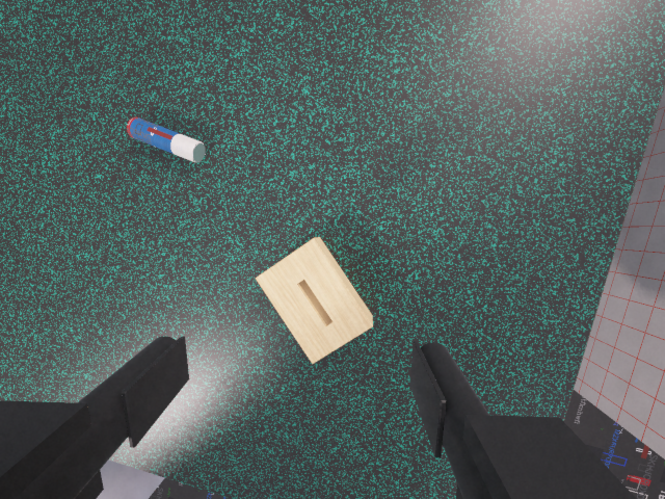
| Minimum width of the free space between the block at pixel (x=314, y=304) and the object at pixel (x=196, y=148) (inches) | 3.5 inches |
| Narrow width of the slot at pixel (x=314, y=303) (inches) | 0.2 inches |
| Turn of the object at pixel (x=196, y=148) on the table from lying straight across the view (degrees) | 22 deg |
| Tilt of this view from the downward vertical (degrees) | 7 deg |
